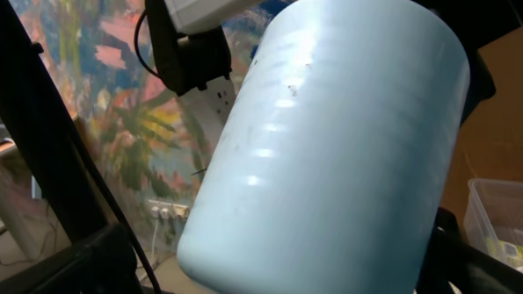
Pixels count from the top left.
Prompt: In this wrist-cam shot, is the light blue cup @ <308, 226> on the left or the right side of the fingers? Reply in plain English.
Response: From the hand's current position, the light blue cup @ <308, 226> is to the right.

